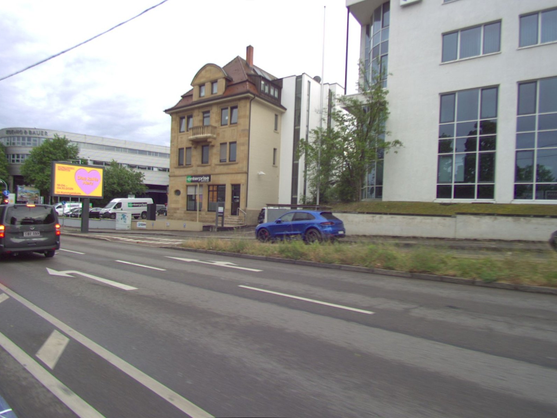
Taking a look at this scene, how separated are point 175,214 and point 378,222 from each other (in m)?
21.7

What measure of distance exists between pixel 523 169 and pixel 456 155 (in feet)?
10.3

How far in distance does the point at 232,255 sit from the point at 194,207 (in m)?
21.3

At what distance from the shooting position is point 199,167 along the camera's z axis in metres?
32.3

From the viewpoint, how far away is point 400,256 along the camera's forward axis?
930 cm

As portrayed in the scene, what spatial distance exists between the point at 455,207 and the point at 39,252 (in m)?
18.3

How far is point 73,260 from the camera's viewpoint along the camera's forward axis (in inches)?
455

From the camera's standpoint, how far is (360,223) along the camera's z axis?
63.7 feet

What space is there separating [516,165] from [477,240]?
5.48 metres

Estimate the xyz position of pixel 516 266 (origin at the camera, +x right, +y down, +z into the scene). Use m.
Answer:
(5.08, 1.21, 7.86)

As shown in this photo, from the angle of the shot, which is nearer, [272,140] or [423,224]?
[423,224]

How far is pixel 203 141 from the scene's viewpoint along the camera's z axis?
103 feet

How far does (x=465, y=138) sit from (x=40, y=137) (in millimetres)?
77276

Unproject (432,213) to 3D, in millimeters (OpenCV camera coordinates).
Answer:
(7656, 203, 18014)

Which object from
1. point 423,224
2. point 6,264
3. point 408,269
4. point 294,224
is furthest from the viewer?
point 423,224

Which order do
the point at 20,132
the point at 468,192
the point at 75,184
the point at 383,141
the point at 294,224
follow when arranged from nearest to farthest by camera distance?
the point at 294,224 < the point at 468,192 < the point at 383,141 < the point at 75,184 < the point at 20,132

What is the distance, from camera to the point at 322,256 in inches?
409

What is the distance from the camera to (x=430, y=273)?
8.45 m

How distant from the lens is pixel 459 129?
20185 millimetres

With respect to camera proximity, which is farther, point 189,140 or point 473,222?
point 189,140

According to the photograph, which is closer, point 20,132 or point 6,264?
point 6,264

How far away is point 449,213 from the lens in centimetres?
1768

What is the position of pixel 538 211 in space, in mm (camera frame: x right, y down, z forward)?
(11117, 127, 15818)
